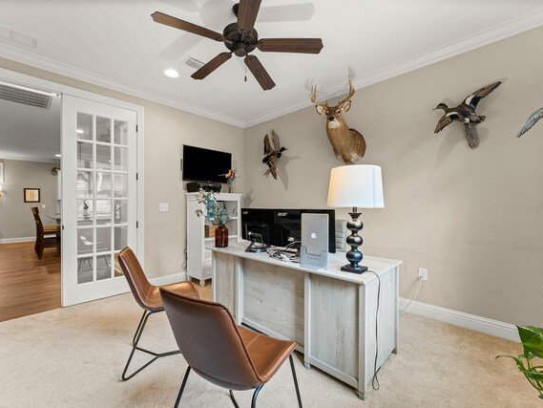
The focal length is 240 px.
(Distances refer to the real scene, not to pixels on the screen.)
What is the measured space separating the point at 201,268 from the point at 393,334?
2521mm

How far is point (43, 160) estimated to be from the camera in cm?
771

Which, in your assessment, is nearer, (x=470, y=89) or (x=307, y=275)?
(x=307, y=275)

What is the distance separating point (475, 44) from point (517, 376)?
278 cm

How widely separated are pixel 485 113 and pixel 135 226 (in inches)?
162

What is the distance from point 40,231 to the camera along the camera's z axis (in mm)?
5057

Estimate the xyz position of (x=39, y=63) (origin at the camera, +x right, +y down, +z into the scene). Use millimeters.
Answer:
(-2493, -1507, 2551)

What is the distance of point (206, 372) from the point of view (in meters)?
1.02

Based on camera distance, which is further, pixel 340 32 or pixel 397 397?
pixel 340 32

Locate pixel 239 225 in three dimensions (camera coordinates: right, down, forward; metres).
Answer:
(-0.55, 0.35, 4.09)

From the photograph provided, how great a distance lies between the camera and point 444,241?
2508 mm

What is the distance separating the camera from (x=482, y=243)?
231cm

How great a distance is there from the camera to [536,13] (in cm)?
206

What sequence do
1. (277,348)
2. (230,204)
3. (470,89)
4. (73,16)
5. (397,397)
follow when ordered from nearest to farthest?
(277,348), (397,397), (73,16), (470,89), (230,204)

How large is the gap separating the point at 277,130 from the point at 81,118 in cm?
269

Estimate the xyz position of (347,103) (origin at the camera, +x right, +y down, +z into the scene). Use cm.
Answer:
(85, -112, 272)

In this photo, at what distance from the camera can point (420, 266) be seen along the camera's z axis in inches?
105

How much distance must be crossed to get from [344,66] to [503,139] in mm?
1685

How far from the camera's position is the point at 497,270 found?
224 cm

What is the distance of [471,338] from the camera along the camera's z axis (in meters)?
2.19

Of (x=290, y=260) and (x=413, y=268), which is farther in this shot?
(x=413, y=268)

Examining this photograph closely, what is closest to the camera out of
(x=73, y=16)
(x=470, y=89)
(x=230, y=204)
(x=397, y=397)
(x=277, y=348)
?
(x=277, y=348)

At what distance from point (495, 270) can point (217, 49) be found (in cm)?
338
